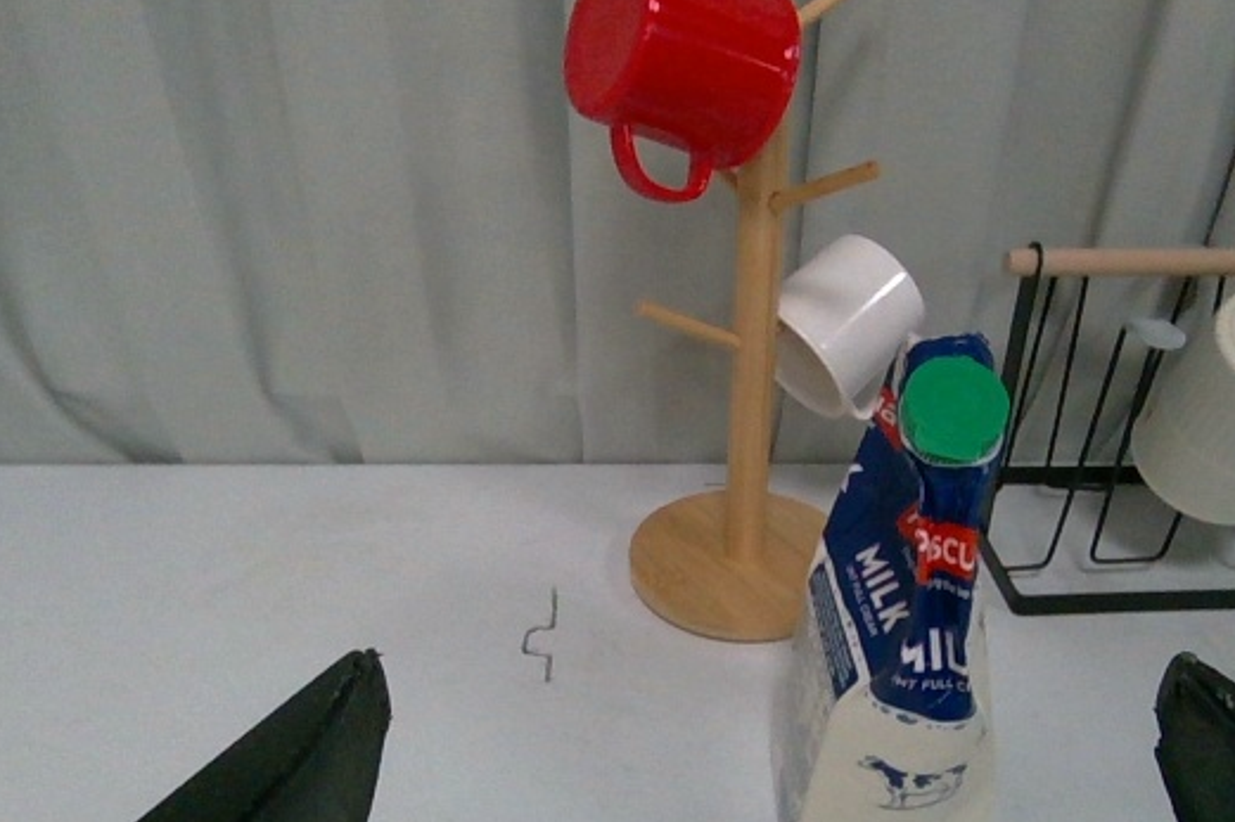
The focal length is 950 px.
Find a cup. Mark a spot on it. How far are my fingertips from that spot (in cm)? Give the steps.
Where the fingertips would meet: pixel (751, 661), depth ~ 10.2 cm
Cup: pixel (681, 55), depth ~ 34.1 cm
Forward = object depth - fingertip depth = 34.1 - 10.2 = 23.9 cm
Right of the fingertips ~ -0.4 cm
Down from the fingertips ~ -16.8 cm
Total distance = sqrt(forward**2 + right**2 + down**2) = sqrt(23.9**2 + (-0.4)**2 + (-16.8)**2) = 29.2 cm
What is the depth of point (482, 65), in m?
0.465
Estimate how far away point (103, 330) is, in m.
0.556
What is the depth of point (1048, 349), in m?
0.535
